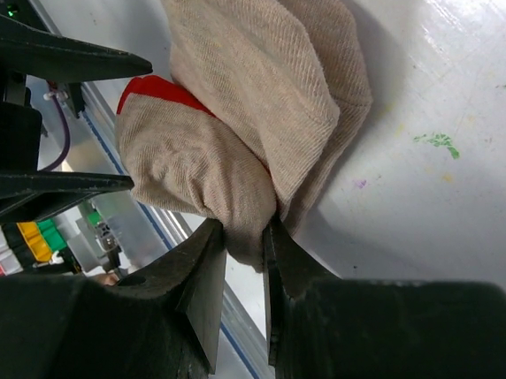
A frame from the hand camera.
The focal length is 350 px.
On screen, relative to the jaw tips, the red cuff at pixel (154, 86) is higher.
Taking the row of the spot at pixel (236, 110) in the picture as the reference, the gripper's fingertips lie below it.
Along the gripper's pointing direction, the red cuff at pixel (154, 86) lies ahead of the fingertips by 1.3 inches.
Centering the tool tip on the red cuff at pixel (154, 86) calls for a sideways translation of 1.4 inches left.
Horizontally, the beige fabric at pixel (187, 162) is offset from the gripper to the left.
